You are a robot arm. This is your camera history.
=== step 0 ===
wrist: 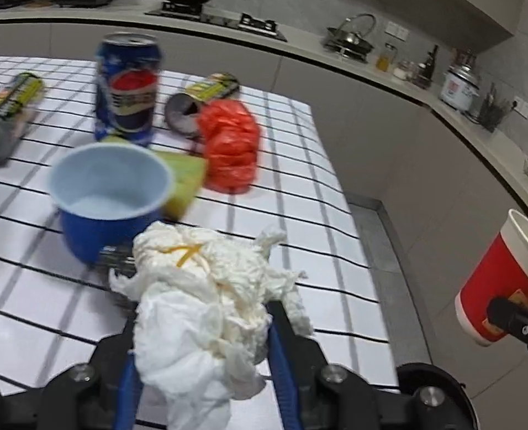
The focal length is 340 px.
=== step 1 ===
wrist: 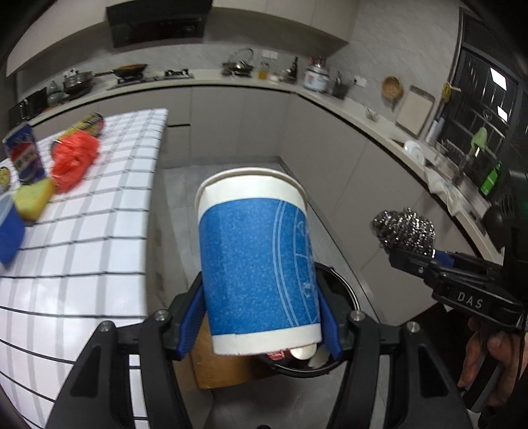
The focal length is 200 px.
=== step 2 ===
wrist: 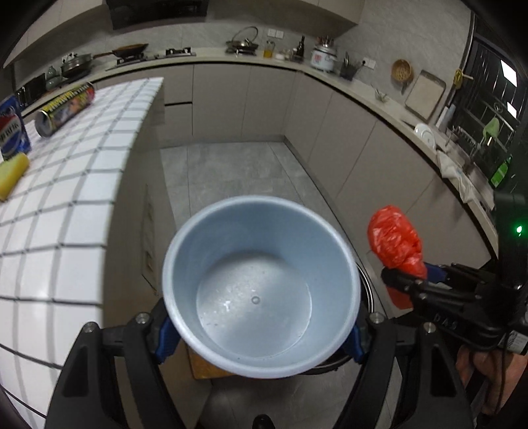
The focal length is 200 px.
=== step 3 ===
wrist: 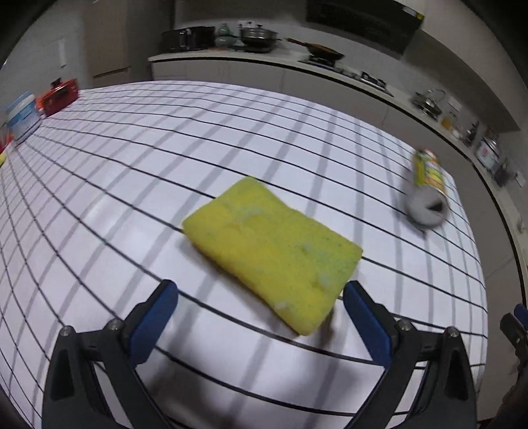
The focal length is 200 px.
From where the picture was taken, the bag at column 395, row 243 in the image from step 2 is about 153 millimetres away.
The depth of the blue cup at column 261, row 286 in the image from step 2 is 112 millimetres.
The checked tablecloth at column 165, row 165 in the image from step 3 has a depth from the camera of 179 millimetres.
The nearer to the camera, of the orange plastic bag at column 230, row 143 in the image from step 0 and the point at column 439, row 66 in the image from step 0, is the orange plastic bag at column 230, row 143 in the image from step 0.
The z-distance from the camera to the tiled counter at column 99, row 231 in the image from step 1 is 157 millimetres.
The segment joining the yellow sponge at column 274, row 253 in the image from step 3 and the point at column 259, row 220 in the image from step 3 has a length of 24 millimetres.
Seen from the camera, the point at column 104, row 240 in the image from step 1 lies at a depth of 153 millimetres.
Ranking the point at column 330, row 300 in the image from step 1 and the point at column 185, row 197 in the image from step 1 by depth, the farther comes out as the point at column 185, row 197 in the image from step 1.
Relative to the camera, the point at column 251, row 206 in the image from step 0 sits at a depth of 299 millimetres.
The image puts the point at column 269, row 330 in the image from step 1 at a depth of 73 millimetres.
